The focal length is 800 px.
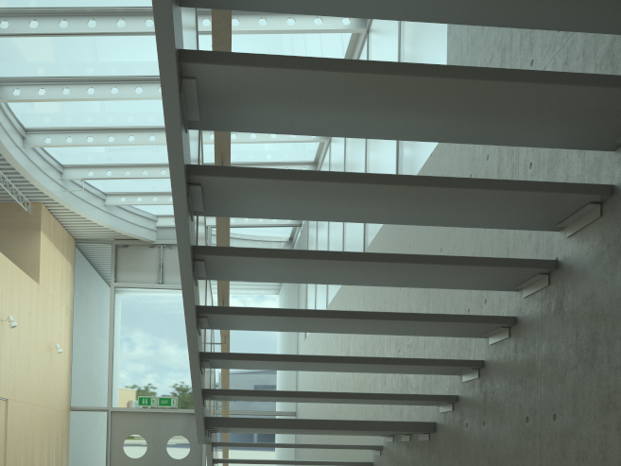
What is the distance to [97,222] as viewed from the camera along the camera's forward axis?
50.9ft

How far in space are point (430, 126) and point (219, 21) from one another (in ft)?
3.55

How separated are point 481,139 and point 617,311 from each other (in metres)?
0.77

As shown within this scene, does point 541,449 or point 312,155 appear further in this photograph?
point 312,155

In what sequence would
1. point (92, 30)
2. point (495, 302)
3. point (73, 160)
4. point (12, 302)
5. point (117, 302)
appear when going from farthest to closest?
point (117, 302) > point (73, 160) > point (12, 302) > point (92, 30) > point (495, 302)

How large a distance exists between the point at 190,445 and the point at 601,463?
14.4m

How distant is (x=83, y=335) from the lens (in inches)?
657

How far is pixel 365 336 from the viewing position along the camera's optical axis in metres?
8.23

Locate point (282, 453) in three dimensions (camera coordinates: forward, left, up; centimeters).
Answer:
(1643, 59, -458)

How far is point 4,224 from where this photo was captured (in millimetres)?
14138

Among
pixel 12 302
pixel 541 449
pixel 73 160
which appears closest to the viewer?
pixel 541 449

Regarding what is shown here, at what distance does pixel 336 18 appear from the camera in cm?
949

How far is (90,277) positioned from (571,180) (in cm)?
1478

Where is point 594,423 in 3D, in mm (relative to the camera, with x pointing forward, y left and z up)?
(2916, -1053, -697)

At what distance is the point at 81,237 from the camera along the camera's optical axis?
55.8ft

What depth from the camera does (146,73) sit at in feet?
35.2

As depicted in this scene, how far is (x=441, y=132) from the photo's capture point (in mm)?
2901

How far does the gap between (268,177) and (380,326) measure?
136cm

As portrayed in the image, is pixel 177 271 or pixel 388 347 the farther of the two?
pixel 177 271

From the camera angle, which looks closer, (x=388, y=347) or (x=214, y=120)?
(x=214, y=120)

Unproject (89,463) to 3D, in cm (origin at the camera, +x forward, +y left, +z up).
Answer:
(1598, 460, -469)

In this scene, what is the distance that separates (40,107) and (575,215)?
9.71m

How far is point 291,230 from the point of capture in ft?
58.1
